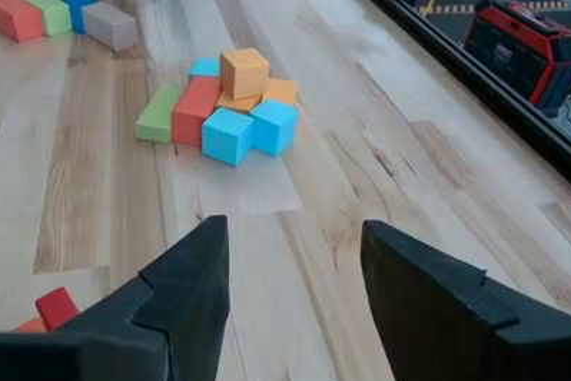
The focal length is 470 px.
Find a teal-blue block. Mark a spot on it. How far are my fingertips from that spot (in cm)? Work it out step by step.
Where the fingertips would meet: at (300, 237), depth ≈ 10.9 cm
Teal-blue block: at (226, 126), depth ≈ 34.6 cm
Ahead = object depth - fingertip depth = 34.6 - 10.9 = 23.7 cm
Right of the fingertips ≈ -3.2 cm
Down from the fingertips ≈ -4.2 cm
Distance = sqrt(ahead^2 + right^2 + down^2) = sqrt(23.7^2 + (-3.2)^2 + (-4.2)^2) = 24.3 cm
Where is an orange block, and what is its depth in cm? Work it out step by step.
Pixel: (242, 62)
Edge pixels: (219, 73), (268, 73)
Apparent size = 268 - 219 = 49 px
Physical size ≈ 3.9 cm
Depth = focal length * physical size / apparent size = 470 * 3.9 / 49 = 37.4 cm
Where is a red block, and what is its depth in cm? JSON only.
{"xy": [195, 106], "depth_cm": 36.2}
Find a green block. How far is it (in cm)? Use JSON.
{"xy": [55, 9], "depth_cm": 49.6}
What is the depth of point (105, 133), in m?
0.377
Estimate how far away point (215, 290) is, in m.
0.090
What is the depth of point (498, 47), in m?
2.045
